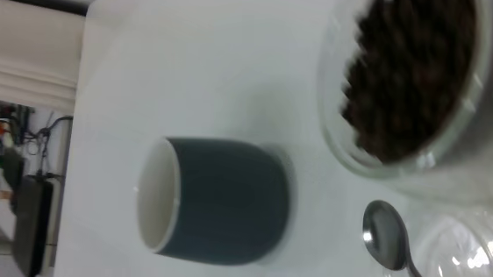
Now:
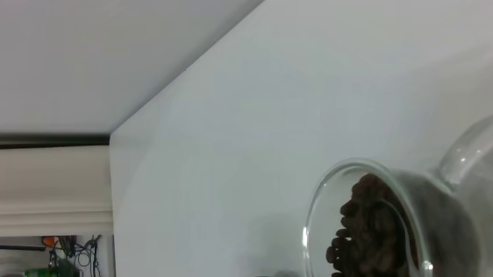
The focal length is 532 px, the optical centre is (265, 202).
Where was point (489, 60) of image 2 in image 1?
out of view
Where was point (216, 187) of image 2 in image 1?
[205, 57]
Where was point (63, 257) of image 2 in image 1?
[10, 145]
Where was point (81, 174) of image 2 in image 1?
[50, 41]
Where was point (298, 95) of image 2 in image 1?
out of view
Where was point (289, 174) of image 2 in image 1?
[298, 40]
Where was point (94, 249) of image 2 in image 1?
[46, 138]
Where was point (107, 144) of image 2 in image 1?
[84, 14]
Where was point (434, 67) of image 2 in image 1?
out of view
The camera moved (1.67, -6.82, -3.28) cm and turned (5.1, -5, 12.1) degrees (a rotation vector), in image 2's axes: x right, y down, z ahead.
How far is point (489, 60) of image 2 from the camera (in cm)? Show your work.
Match in image 1: out of view, so can't triangulate
Estimated depth ≈ 26.2 cm
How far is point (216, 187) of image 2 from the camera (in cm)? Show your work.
Match in image 1: (205, 57)
Lens distortion: small
Corrected for the turn = (205, 57) rotated by (-5.1, 5, -12.1) degrees = (229, 118)
Disparity in y = 118 − 187 = -69 px
Pixels from centre = 118 − 202 = -84 px
Depth = (focal length × move down − pixels from centre × move ahead) ÷ disparity = (532 × (-6.82) − (-84) × (-3.28)) ÷ (-69) = (-3628.24 − 275.52) ÷ (-69) = -3903.76 ÷ (-69) = 56.6 cm
